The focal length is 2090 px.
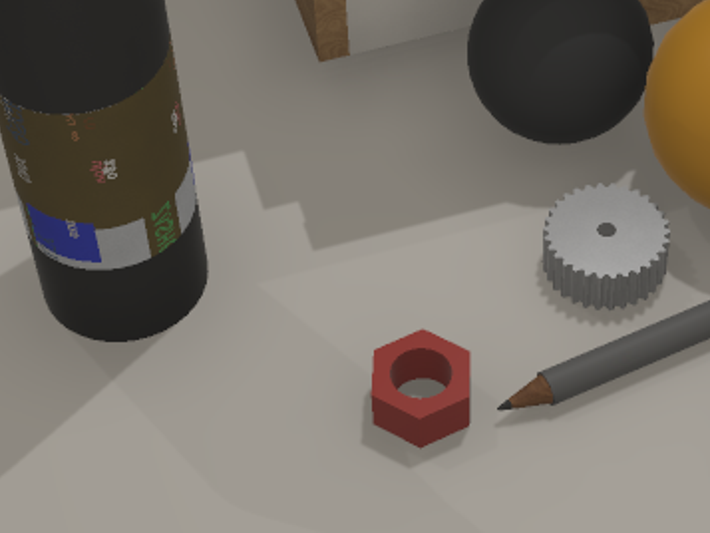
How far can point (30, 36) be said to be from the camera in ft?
2.02

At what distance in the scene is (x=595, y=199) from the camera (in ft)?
2.40

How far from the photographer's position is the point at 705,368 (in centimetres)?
70.6

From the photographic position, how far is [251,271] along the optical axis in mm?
742

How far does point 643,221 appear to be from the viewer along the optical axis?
2.378 ft
